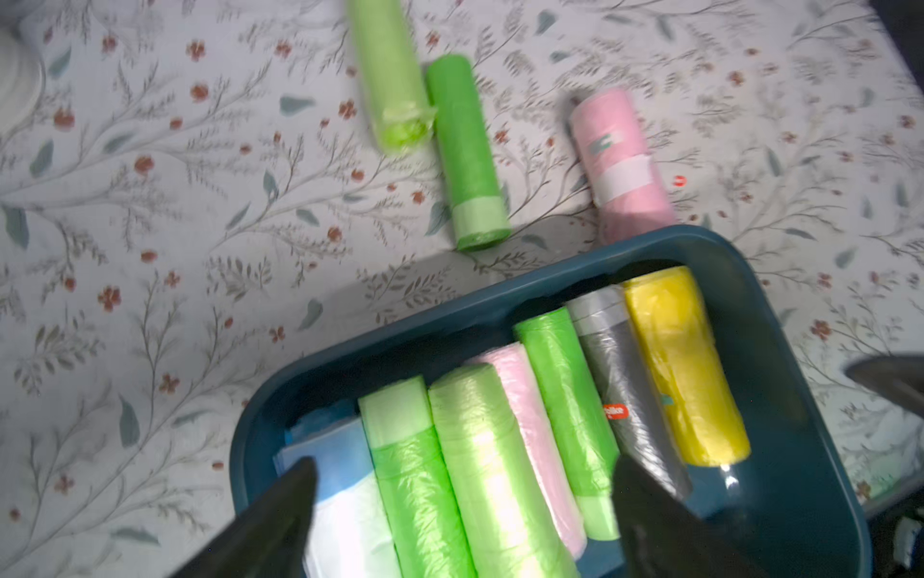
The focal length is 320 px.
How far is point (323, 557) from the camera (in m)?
0.16
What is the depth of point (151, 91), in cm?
27.7
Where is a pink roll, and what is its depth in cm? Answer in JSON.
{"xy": [630, 195], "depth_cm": 26.0}
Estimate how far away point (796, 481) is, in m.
0.23
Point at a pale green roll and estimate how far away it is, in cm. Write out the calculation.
Position in the image: (515, 543)
Endpoints: (456, 497), (531, 467)
Apparent span = sqrt((531 - 456)**2 + (497 - 467)**2) = 81 px
Physical span ~ 4.3 cm
Depth = focal length * physical span / apparent span = 320 * 4.3 / 81 = 17.0 cm
